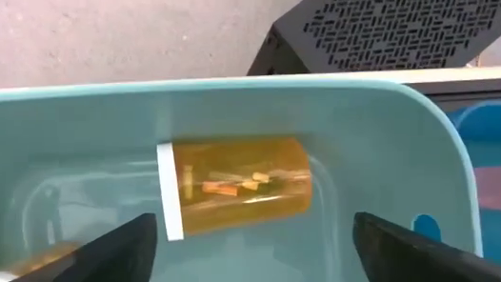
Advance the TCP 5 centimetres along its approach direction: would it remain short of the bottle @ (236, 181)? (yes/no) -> no
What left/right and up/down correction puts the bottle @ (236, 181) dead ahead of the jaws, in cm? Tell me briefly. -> Approximately 0.7 centimetres to the left and 0.4 centimetres up.
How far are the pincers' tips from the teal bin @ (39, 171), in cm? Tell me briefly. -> Around 11.6 centimetres, I'd say.
